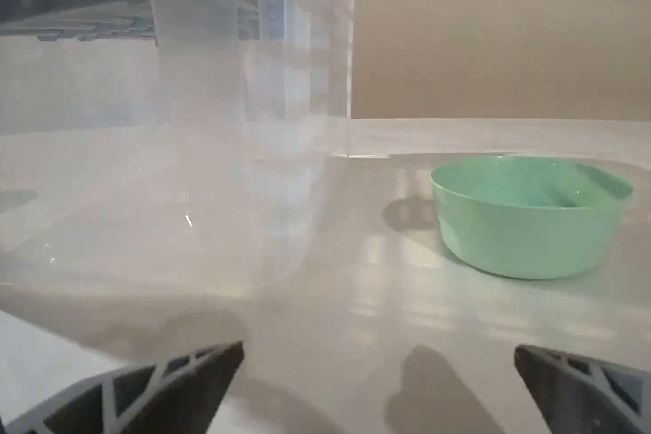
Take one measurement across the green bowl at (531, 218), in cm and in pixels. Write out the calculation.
Real size ~ 10.0 cm
Edge pixels: (437, 218), (623, 218)
Apparent size = 623 - 437 = 186 px
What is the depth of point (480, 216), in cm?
21.9
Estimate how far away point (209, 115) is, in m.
0.180
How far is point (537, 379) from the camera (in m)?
0.103
